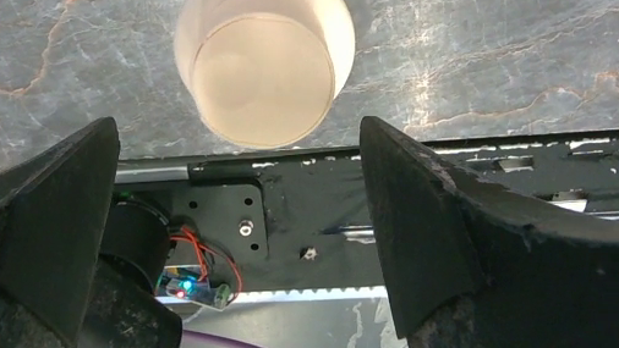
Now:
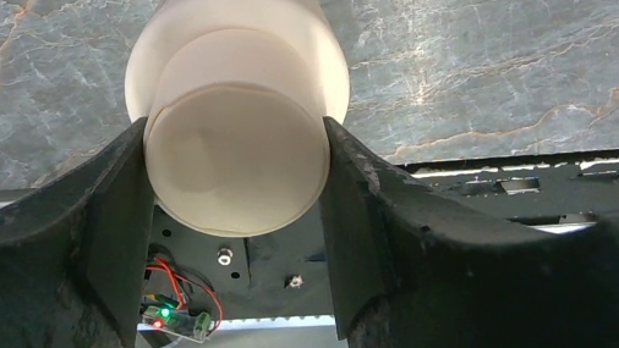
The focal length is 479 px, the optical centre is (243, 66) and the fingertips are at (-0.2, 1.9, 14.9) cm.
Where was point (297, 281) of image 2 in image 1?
[312, 253]
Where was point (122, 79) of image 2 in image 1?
[159, 60]
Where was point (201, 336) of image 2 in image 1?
[221, 305]
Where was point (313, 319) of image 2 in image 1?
[325, 292]
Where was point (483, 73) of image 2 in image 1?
[482, 58]
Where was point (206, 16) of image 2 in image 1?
out of view
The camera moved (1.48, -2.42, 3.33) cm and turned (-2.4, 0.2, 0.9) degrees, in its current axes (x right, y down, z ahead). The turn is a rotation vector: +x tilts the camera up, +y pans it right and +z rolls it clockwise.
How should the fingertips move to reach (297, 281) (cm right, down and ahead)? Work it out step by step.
In image 1: (312, 253)
Lens distortion: small
Without the rotation = (312, 253) rotated by (2.4, -0.2, -0.9) degrees = (312, 229)
Parallax in y = 229 - 281 = -52 px
Pixels from centre = 229 - 66 = 163 px
Depth = (focal length · move down - pixels from centre · move ahead) / parallax = (479 · (-2.42) - 163 · 3.33) / (-52) = (-1159.18 - 542.79) / (-52) = -1701.97 / (-52) = 32.7 cm
Right of the camera = (x - centre x) · depth / focal length = (297 - 243) · 32.7 / 479 = 3.7 cm
Down from the camera = (y - centre y) · depth / focal length = (281 - 66) · 32.7 / 479 = 14.7 cm
From the fingertips = (right, down, depth) - fingertips = (3.7, 14.7, 32.7) - (-0.2, 1.9, 14.9) = (3.9, 12.8, 17.8) cm
Would closing now pinch that exact spot? no
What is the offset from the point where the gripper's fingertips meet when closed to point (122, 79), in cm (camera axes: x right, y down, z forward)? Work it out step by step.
In image 1: (159, 60)
Lens distortion: small
Without the rotation = (159, 60) rotated by (2.4, -0.2, -0.9) degrees = (157, 41)
Parallax in y = 41 - 79 = -38 px
Pixels from centre = 41 - 66 = -25 px
Depth = (focal length · move down - pixels from centre · move ahead) / parallax = (479 · (-2.42) - (-25) · 3.33) / (-38) = (-1159.18 - (-83.25)) / (-38) = -1075.93 / (-38) = 28.3 cm
Right of the camera = (x - centre x) · depth / focal length = (122 - 243) · 28.3 / 479 = -7.1 cm
Down from the camera = (y - centre y) · depth / focal length = (79 - 66) · 28.3 / 479 = 0.8 cm
From the fingertips = (right, down, depth) - fingertips = (-7.1, 0.8, 28.3) - (-0.2, 1.9, 14.9) = (-6.9, -1.1, 13.4) cm
Would closing now pinch that exact spot? no
